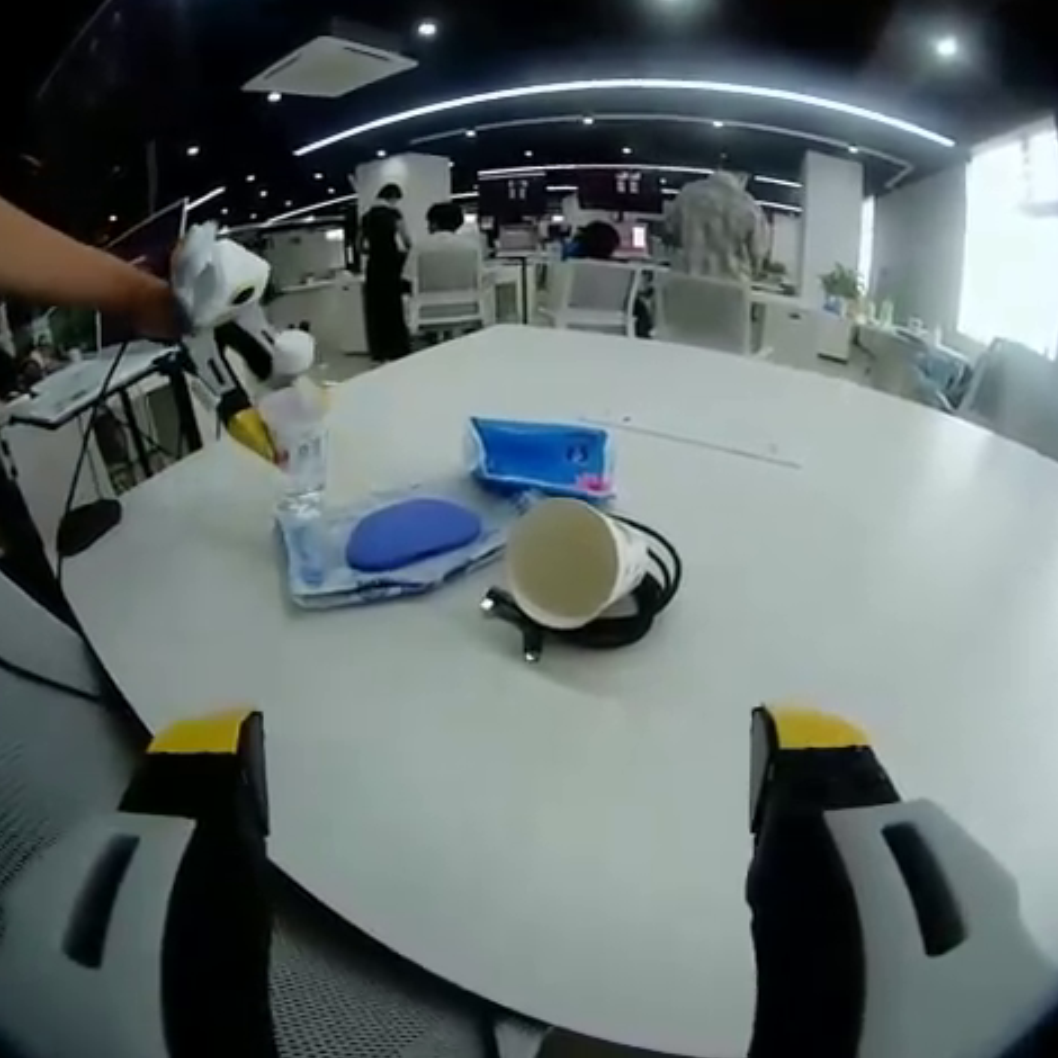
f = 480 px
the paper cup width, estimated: 2.9 in
